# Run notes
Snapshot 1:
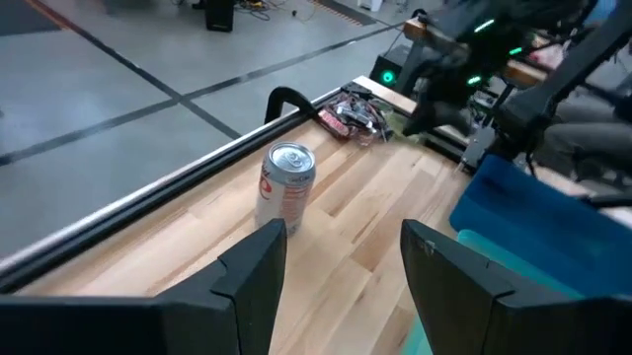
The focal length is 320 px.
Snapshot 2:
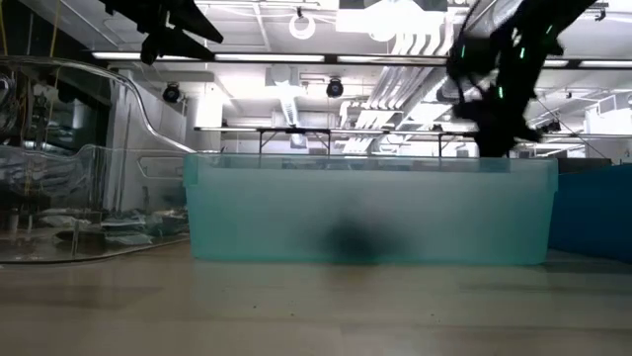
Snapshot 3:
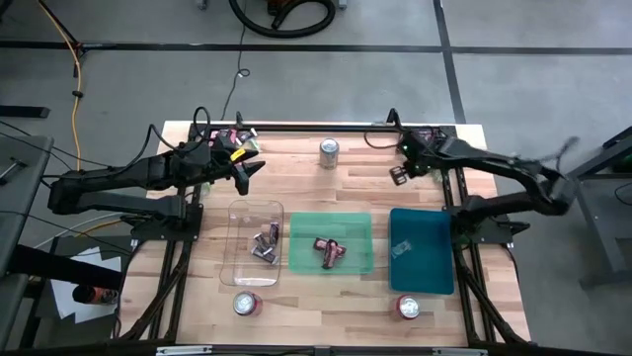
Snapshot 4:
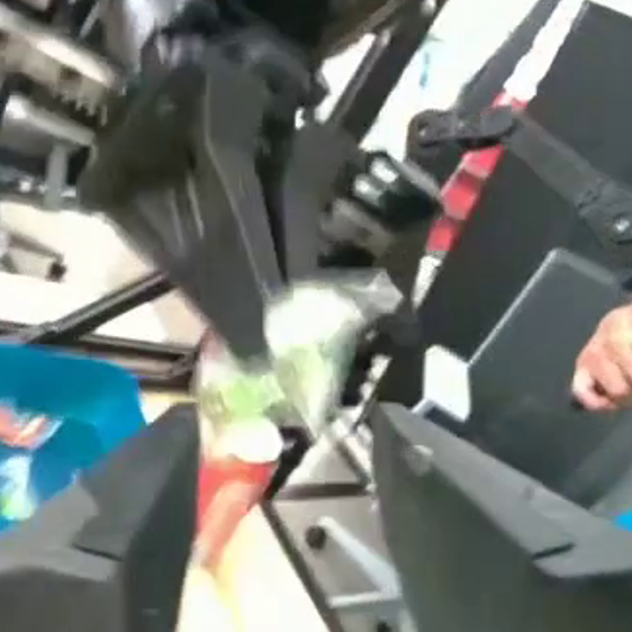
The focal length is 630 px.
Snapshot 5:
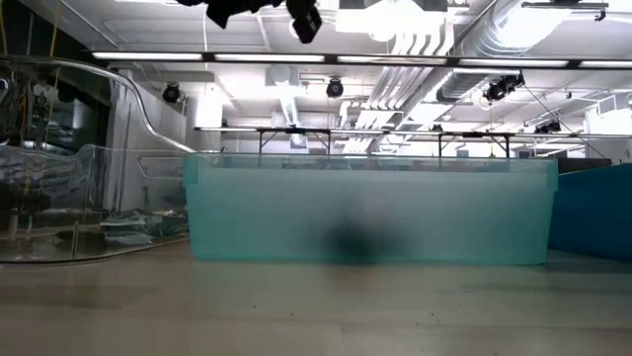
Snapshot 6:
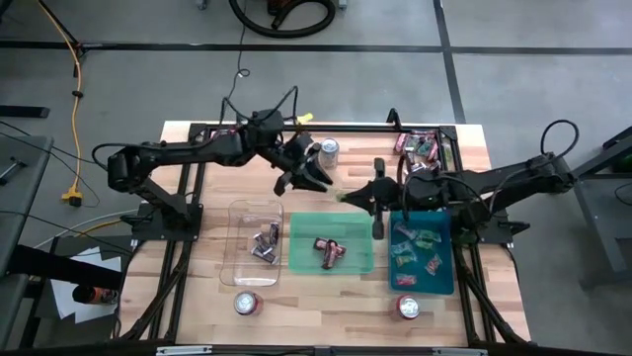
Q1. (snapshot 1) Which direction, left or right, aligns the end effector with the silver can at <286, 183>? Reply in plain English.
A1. The side of the gripper that the silver can at <286, 183> is on is the left.

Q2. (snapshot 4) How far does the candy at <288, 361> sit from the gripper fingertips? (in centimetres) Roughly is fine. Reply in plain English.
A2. Measured at the fingertips, my distance to the candy at <288, 361> is 4 cm.

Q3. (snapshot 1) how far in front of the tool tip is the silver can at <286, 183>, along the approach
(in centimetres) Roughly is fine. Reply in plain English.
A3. Moving straight along its axis, the tool tip reaches the level of the silver can at <286, 183> after 24 cm.

